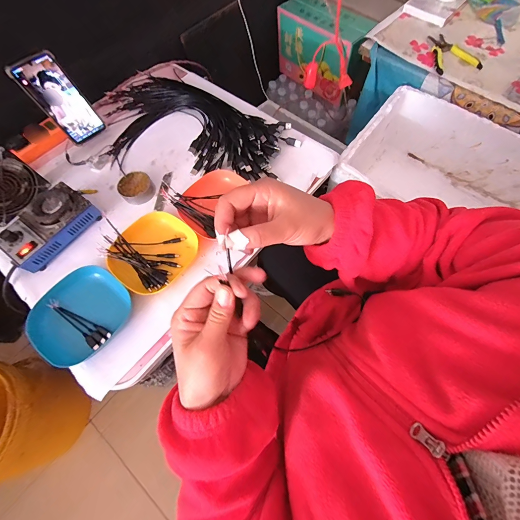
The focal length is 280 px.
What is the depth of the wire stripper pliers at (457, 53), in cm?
73.3
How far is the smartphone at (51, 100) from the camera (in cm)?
55.7
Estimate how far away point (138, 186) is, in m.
0.553
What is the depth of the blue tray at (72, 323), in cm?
45.8
